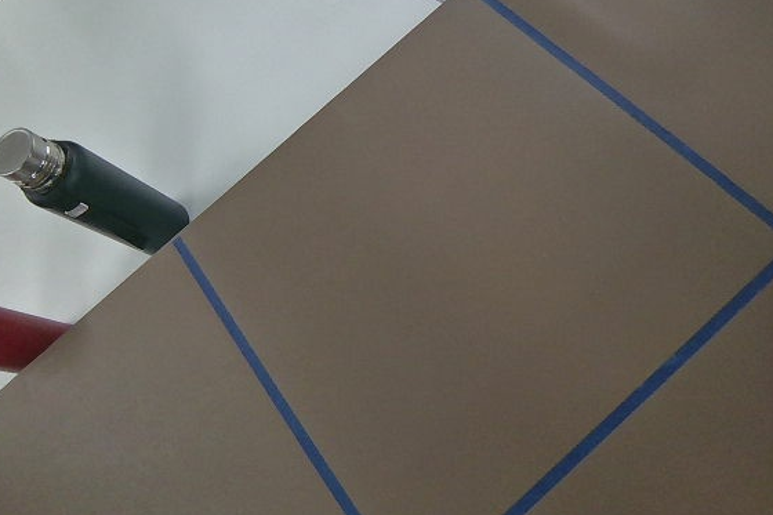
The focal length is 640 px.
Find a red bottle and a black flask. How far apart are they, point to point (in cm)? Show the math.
Red bottle: pixel (10, 344), depth ≈ 64.9 cm
Black flask: pixel (86, 196), depth ≈ 63.2 cm
Gap in the image plane ≈ 17.4 cm
Depth gap = 64.9 - 63.2 = 1.7 cm
Total distance = √(gap in the image plane² + depth gap²) = √(17.4² + 1.7²) = 17.5 cm
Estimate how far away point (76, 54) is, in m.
0.948
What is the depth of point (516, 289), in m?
0.543
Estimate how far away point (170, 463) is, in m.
0.565
